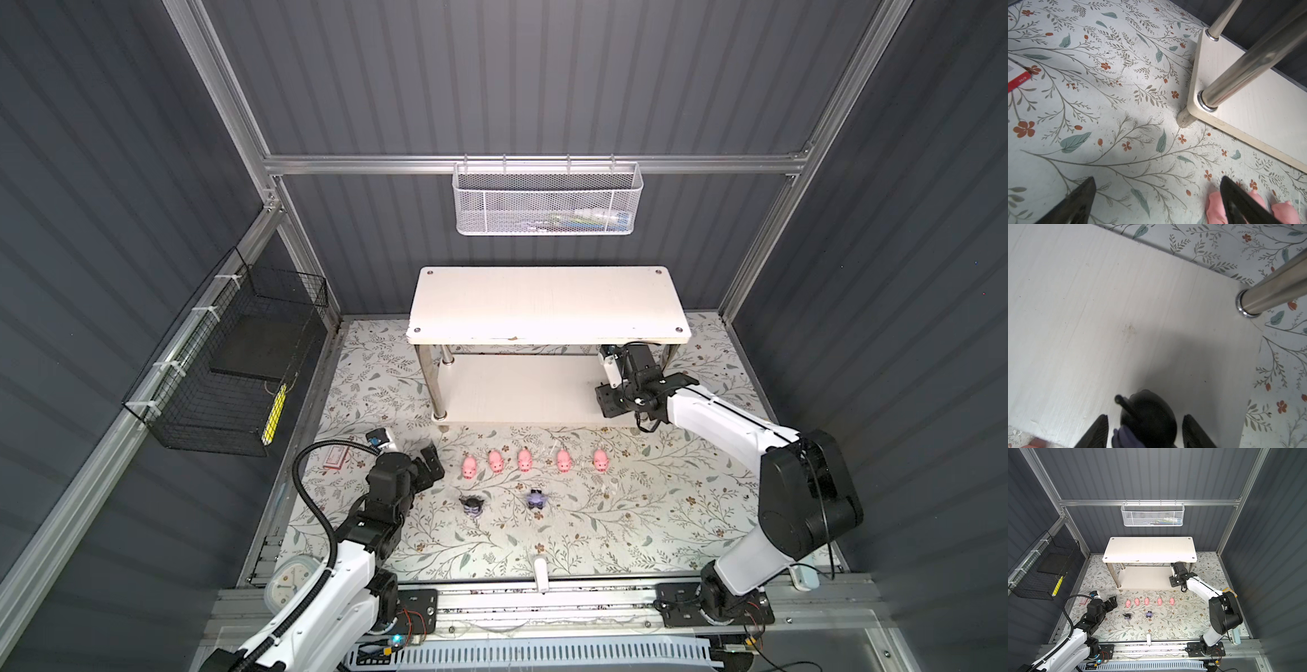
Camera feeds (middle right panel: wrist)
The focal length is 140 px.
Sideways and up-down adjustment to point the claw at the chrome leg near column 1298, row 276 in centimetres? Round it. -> 11 cm right, 8 cm up
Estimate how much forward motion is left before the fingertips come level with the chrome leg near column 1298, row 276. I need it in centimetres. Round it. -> approximately 4 cm
